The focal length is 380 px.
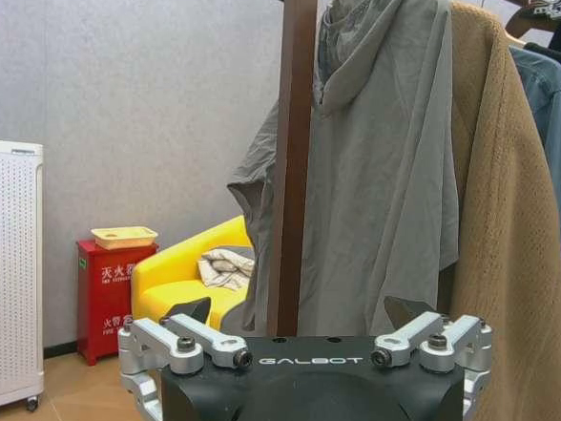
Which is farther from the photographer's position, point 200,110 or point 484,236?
point 200,110

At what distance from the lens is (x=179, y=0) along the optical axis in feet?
7.02

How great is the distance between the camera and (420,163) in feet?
1.31

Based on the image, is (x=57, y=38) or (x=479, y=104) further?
(x=57, y=38)

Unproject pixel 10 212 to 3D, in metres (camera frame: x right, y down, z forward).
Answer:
(-0.989, 0.007, 1.359)

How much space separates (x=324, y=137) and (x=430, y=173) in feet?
0.73

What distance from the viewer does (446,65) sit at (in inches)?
15.50

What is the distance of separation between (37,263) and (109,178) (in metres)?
0.68

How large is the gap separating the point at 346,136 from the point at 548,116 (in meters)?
0.27

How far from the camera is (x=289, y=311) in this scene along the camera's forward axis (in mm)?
572

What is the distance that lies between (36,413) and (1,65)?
4.814 feet

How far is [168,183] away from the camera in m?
2.22

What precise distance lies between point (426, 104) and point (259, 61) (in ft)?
7.82

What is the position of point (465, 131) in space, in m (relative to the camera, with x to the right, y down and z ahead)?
(0.223, -0.096, 0.454)

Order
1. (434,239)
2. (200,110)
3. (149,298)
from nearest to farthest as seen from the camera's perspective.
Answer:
(434,239), (149,298), (200,110)

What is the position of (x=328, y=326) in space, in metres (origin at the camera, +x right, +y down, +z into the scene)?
(0.065, 0.155, 0.502)

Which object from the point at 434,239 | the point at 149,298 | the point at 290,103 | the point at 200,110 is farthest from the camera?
the point at 200,110

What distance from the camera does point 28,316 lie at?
1436 mm

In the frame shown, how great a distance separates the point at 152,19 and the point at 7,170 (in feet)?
3.86

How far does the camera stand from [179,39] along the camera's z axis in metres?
2.17

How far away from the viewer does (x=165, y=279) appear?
184.1cm

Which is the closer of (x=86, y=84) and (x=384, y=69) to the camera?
(x=384, y=69)

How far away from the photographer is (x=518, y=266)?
42.1cm
